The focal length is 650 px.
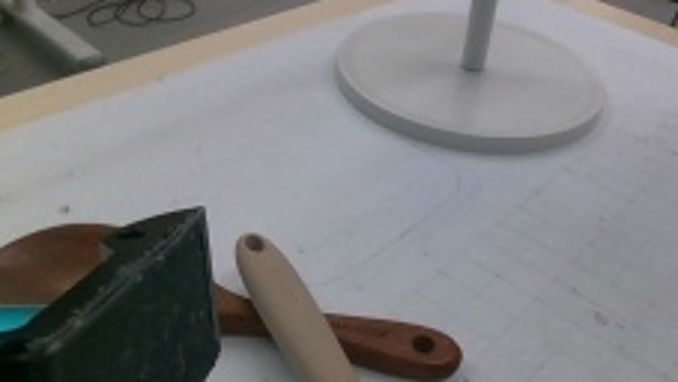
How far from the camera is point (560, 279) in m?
0.330

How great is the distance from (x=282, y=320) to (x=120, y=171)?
0.567 feet

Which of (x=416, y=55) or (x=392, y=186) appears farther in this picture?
(x=416, y=55)

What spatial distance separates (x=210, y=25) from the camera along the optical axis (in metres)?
2.120

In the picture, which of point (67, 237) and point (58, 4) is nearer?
point (67, 237)

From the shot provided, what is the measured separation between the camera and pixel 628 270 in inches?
13.25

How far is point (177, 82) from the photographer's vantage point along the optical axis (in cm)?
48.2

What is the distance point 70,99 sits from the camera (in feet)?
1.496

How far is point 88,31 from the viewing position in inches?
79.72

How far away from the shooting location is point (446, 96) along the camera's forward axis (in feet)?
1.503

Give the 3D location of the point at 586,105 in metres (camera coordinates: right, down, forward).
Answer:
(0.183, -0.063, 0.458)

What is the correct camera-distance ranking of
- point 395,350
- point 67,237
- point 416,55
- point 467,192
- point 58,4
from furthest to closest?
point 58,4
point 416,55
point 467,192
point 67,237
point 395,350

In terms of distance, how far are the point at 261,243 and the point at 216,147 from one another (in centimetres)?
12.8

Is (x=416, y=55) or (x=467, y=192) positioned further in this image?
(x=416, y=55)

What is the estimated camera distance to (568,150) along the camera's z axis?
1.411ft

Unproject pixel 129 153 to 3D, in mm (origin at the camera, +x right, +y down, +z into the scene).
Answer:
(-122, -22, 408)

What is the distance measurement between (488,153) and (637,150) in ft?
0.367

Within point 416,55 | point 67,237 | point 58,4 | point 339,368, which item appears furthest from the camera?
point 58,4

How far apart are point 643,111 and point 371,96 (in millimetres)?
216

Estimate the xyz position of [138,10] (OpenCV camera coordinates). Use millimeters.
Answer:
(-620, -571, 2180)

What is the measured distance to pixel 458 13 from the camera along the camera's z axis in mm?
623

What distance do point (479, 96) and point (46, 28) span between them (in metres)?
1.646

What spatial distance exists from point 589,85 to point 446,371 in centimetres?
30.4
